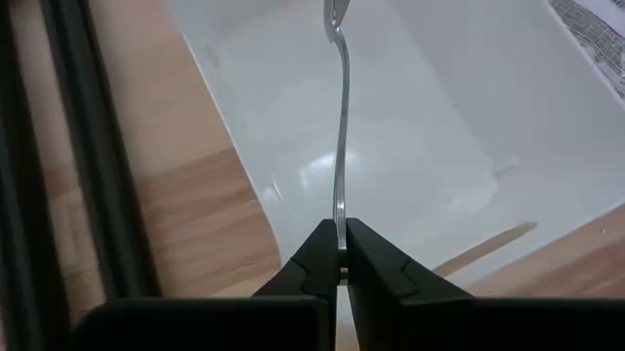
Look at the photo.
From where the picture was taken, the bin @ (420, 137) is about 19.6 centimetres away.
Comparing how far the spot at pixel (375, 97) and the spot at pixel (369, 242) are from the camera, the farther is the spot at pixel (375, 97).
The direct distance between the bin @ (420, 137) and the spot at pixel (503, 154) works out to 5.2 centimetres.
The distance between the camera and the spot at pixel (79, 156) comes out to 18.4 centimetres.
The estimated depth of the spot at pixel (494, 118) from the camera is 19.7 centimetres.
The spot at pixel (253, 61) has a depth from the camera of 20.9 centimetres.
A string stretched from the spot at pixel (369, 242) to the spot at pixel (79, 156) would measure 18.4 centimetres.
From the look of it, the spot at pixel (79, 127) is 18.7 centimetres from the camera.
